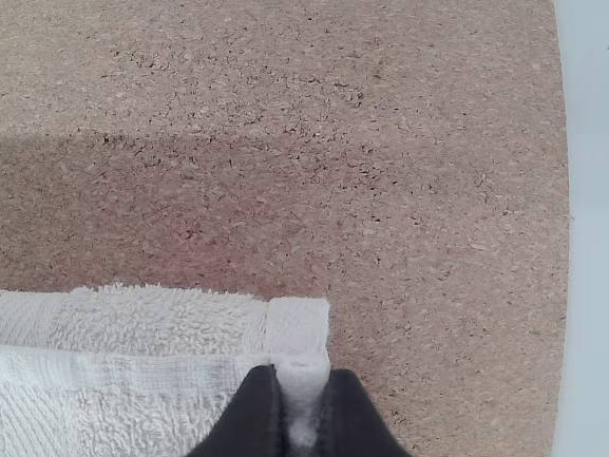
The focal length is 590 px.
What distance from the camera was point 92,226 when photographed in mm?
150

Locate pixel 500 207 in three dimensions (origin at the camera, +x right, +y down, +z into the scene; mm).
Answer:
(54, -6, 153)

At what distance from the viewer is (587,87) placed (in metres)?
0.158

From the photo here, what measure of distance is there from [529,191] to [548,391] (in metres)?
0.058

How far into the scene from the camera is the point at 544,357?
149 millimetres

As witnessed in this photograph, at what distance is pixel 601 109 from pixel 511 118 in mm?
34

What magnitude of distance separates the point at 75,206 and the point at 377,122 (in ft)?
0.282

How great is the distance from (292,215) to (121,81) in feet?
0.206

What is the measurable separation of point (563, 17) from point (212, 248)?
0.433 feet

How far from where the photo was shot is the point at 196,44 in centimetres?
15.6

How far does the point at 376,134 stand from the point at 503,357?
0.070m

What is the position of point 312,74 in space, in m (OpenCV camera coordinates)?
(0.002, -0.042, 0.155)

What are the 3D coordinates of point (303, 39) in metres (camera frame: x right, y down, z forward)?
(0.000, -0.053, 0.157)

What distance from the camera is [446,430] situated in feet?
0.480

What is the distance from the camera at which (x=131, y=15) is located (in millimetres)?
156

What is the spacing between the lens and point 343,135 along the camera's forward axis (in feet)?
0.505

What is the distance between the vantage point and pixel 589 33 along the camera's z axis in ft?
0.526

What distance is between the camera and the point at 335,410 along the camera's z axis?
0.072m
